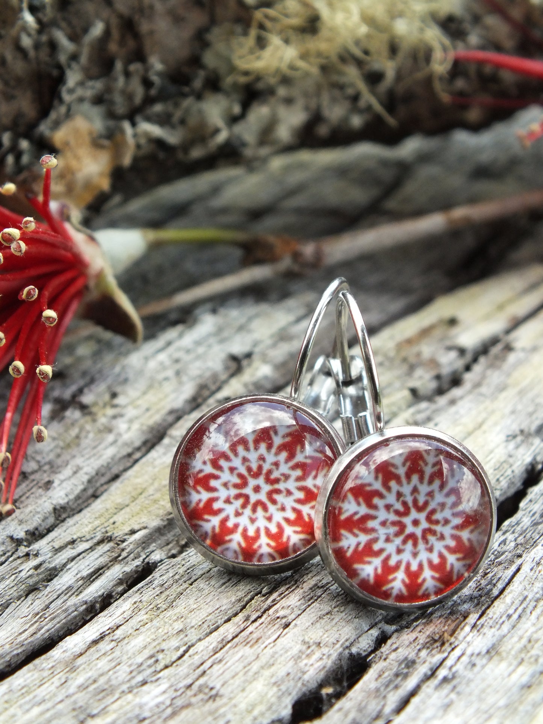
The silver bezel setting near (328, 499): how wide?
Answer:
1.3 cm
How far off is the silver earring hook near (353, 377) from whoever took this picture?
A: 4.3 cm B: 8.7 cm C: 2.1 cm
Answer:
B: 8.7 cm
